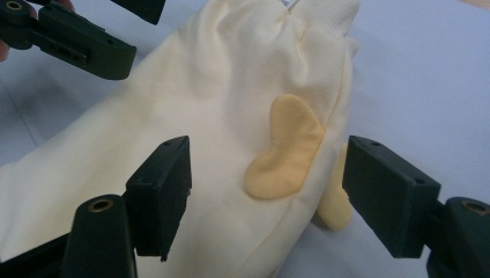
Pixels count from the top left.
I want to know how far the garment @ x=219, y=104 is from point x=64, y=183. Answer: 97 millimeters
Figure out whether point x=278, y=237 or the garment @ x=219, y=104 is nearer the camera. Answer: point x=278, y=237
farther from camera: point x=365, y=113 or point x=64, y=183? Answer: point x=365, y=113
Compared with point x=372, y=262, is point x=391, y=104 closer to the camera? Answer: nope
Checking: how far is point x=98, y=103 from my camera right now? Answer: 165 millimeters
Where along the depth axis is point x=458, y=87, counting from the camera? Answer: 157 millimeters
